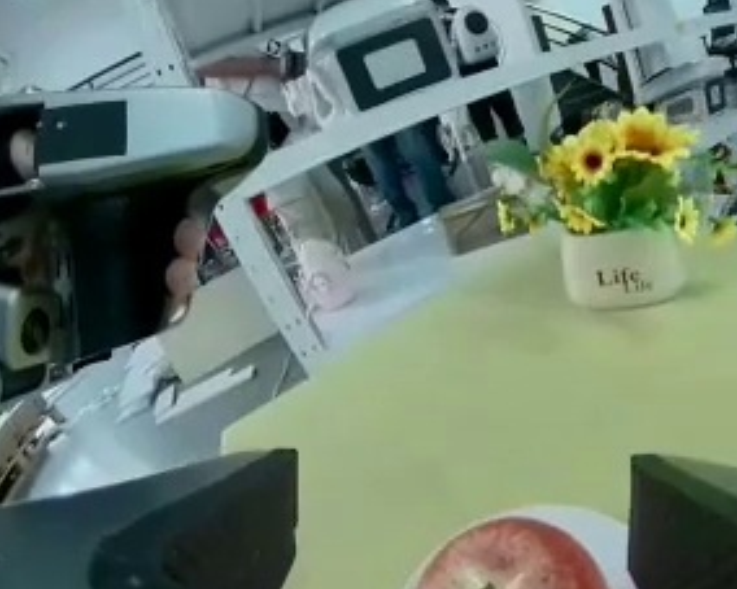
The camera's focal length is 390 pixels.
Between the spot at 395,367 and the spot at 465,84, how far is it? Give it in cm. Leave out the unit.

59.2

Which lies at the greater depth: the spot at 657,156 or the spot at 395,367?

spot at 395,367

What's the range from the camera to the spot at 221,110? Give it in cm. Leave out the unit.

13.0

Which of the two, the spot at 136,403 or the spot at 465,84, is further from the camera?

spot at 136,403

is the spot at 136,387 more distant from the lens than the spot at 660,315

Yes

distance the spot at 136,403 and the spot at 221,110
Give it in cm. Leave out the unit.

229.8

